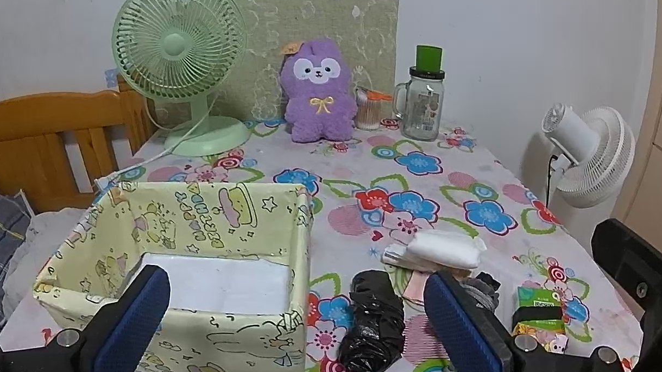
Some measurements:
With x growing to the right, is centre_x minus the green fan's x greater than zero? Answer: yes
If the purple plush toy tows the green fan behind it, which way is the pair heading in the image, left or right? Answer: right
